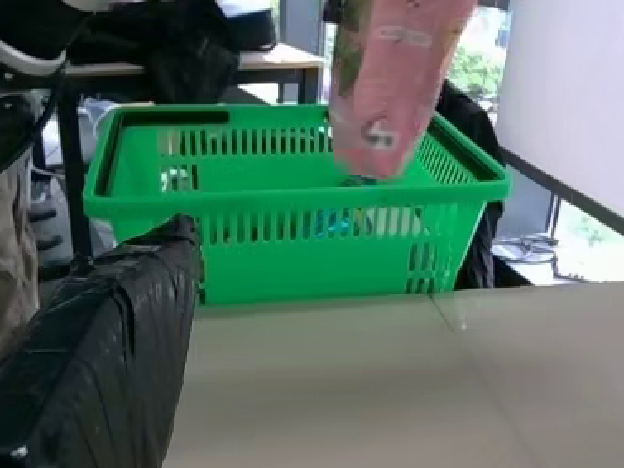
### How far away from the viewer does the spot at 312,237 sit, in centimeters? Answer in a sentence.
The camera is 63.0 cm from the spot at 312,237.

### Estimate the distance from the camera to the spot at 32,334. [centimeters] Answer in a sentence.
It's about 6.9 cm away.

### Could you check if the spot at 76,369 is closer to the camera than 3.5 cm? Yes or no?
No

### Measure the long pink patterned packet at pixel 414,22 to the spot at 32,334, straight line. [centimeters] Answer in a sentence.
My estimate is 33.6 cm.

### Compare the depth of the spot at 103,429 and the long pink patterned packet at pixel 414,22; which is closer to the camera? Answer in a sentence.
Pretty sure it's the spot at 103,429.

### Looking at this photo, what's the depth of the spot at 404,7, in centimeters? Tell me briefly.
35.8 cm, roughly.

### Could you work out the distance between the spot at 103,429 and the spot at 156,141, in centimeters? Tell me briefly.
About 75.2 cm.

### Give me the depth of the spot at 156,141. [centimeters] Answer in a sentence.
It's 78.9 cm away.

